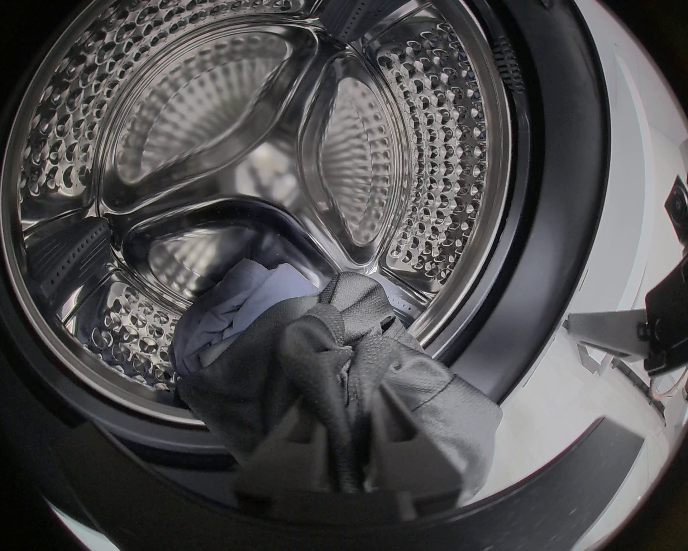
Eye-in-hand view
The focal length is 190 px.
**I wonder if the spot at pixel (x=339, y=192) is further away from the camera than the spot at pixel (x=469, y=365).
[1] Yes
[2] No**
[1]

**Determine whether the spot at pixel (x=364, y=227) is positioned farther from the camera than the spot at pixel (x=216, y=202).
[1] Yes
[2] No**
[1]

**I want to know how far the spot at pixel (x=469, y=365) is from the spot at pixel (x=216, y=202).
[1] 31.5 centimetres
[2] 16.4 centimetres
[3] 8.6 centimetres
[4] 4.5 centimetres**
[1]

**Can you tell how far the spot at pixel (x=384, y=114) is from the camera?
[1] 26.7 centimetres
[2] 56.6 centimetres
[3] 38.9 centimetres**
[1]

